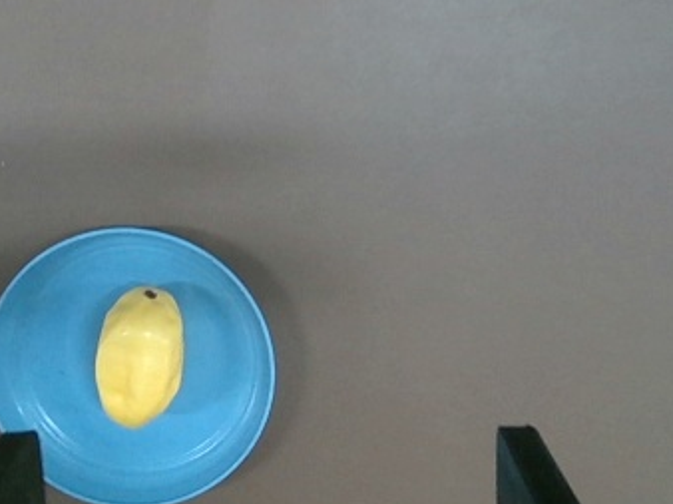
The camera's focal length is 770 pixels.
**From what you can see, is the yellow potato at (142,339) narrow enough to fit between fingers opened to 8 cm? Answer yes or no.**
yes

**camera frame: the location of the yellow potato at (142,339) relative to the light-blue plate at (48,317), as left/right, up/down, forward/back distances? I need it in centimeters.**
right by 7.8 cm, down by 0.2 cm and back by 5.6 cm

